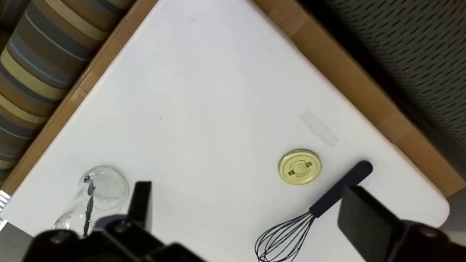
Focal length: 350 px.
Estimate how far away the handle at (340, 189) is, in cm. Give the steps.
Real size ≈ 12.5 cm
Opposite edges: (313, 215), (369, 162)
Apparent size = √((369 − 313)² + (215 − 162)²) = 77 px
Distance = focal length × real size / apparent size = 350 × 12.5 / 77 = 56.8 cm
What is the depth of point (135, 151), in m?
0.595
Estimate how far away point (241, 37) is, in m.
0.485
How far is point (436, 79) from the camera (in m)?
0.543
